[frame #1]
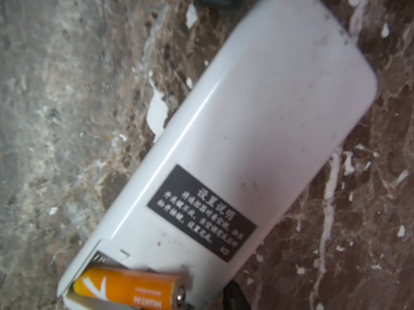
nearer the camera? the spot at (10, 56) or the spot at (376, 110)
The spot at (10, 56)
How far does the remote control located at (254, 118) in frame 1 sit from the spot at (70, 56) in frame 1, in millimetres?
68 mm
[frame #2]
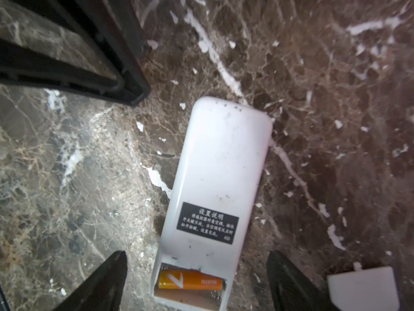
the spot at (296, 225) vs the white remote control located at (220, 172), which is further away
The spot at (296, 225)
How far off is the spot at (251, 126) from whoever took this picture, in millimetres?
113 mm
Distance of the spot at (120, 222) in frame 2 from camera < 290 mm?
Yes
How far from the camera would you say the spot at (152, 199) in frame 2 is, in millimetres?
125 mm
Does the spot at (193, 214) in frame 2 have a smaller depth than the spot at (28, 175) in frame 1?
No
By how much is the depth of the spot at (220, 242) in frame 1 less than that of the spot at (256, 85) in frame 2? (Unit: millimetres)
53 mm
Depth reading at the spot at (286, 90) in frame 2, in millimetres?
132 mm
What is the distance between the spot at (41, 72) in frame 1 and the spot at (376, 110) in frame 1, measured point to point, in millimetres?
142 mm
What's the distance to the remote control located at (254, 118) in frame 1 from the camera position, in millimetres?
74 mm
